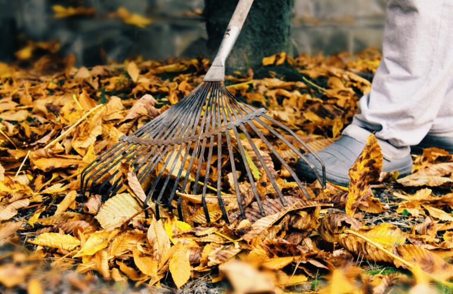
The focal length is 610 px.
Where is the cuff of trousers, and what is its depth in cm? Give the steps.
Location: (383, 144)
Edge pixels: (345, 128), (406, 155)
Size in the image = √((406 − 345)² + (155 − 128)²) = 67 px
Physical size ≈ 15.2 cm
Depth = focal length × physical size / size in the image = 610 × 15.2 / 67 = 138.4 cm
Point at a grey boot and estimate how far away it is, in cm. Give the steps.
Location: (345, 161)
Edge pixels: (296, 164), (411, 159)
Size in the image = √((411 − 296)² + (164 − 159)²) = 115 px
Physical size ≈ 25.4 cm
Depth = focal length × physical size / size in the image = 610 × 25.4 / 115 = 134.7 cm
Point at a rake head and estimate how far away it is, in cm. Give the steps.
Location: (199, 152)
Edge pixels: (82, 171), (300, 139)
Size in the image = √((300 − 82)² + (171 − 139)²) = 220 px
Physical size ≈ 44.8 cm
Depth = focal length × physical size / size in the image = 610 × 44.8 / 220 = 124.2 cm
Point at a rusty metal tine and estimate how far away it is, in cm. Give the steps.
Location: (209, 162)
Edge pixels: (207, 221), (216, 83)
Size in the image = √((216 − 207)² + (221 − 83)²) = 138 px
Physical size ≈ 25.8 cm
Depth = focal length × physical size / size in the image = 610 × 25.8 / 138 = 114.0 cm
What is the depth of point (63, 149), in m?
1.333
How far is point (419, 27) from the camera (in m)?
1.295
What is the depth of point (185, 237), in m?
1.069
